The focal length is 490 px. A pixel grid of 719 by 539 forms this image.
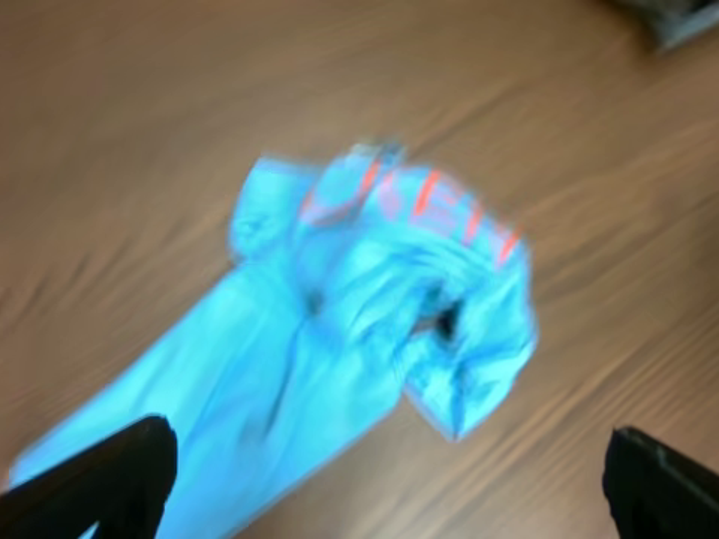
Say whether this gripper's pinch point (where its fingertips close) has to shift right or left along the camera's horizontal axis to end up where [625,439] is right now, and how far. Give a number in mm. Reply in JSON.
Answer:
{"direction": "right", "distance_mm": 43}

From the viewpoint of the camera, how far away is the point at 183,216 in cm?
41.7

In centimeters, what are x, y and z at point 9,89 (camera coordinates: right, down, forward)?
(-28.8, -14.9, 42.1)

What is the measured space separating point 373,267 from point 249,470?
0.188 metres

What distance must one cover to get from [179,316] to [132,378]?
56 mm

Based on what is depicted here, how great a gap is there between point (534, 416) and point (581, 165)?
0.821 feet

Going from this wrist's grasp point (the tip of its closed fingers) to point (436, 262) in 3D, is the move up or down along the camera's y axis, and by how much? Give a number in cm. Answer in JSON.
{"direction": "up", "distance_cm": 3.9}

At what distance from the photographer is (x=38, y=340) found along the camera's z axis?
0.385 m

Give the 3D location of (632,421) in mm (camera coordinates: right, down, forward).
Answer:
(251, 140, 427)

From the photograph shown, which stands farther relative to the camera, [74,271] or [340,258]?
[74,271]

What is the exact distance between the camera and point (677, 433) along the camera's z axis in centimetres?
42.9

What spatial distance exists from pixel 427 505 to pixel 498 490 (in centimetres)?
6.2

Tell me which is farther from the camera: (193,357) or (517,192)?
(517,192)

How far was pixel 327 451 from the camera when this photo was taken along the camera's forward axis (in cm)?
39.2

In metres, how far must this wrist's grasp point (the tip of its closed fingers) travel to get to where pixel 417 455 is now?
0.331

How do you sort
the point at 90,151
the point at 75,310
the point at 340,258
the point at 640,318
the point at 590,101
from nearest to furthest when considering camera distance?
the point at 340,258, the point at 75,310, the point at 90,151, the point at 640,318, the point at 590,101

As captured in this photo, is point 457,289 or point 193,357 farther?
point 193,357

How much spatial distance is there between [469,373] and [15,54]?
464 millimetres

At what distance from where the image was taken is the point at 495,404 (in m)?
0.402

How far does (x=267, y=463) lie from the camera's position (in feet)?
1.263

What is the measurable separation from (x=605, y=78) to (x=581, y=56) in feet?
0.114

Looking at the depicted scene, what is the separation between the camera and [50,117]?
42.0 cm

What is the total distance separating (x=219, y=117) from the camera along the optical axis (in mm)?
437

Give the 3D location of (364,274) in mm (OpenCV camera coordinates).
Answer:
(4, 4, 350)

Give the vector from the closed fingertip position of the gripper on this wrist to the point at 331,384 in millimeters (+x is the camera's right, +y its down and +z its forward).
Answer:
(-28, 60, 308)

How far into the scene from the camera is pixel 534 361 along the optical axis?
0.427m

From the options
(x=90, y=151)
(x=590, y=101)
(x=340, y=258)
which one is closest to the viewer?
(x=340, y=258)
